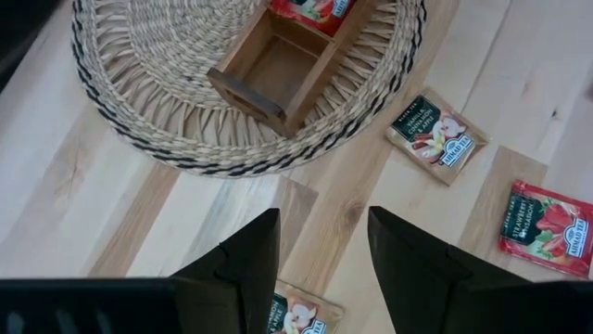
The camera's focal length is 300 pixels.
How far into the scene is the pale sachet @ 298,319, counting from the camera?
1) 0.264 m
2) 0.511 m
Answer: 1)
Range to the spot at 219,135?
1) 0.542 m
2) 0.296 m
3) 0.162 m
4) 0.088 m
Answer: 2)
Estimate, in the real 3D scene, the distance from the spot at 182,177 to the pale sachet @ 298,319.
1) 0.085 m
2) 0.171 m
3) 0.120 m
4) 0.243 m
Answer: 2)
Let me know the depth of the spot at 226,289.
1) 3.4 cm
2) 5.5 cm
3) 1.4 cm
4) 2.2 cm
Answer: 2)
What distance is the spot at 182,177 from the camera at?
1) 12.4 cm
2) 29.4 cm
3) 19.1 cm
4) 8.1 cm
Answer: 2)
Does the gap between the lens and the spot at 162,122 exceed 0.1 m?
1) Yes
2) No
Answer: 1)
